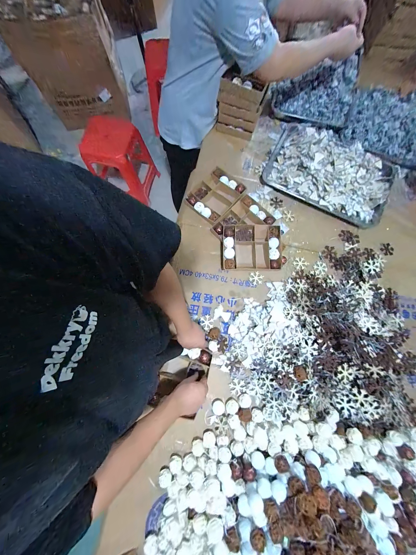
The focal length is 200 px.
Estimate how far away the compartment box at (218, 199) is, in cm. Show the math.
Opposite edges: (231, 177), (197, 213)
True size ≈ 20.2 cm
Size in pixels = √((231 - 197)² + (213 - 177)²) = 50 px
Distance = focal length · true size / size in pixels = 200 · 20.2 / 50 = 80.8 cm
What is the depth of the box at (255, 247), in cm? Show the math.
Opposite edges: (220, 248), (281, 248)
True size ≈ 22.7 cm
Size in pixels = 281 - 220 = 61 px
Distance = focal length · true size / size in pixels = 200 · 22.7 / 61 = 74.4 cm
